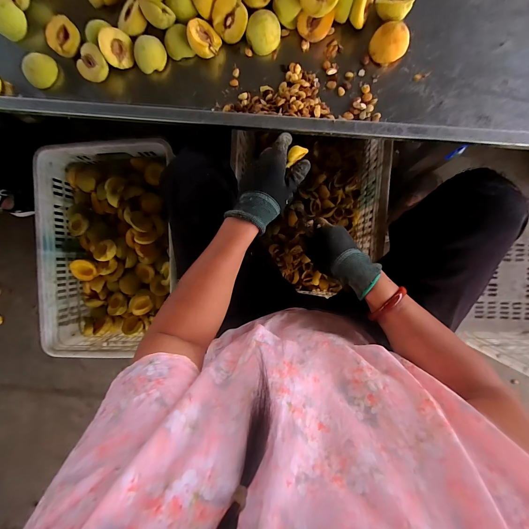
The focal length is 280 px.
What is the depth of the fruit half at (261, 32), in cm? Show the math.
Opposite edges: (263, 9), (263, 56)
Actual span ≈ 8.2 cm
Apparent span = 56 − 9 = 47 px
Distance from the camera = focal length × actual span / apparent span = 280 × 8.2 / 47 = 48.9 cm
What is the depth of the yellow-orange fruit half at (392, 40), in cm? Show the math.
Opposite edges: (389, 21), (389, 65)
Actual span ≈ 7.3 cm
Apparent span = 65 − 21 = 44 px
Distance from the camera = focal length × actual span / apparent span = 280 × 7.3 / 44 = 46.5 cm
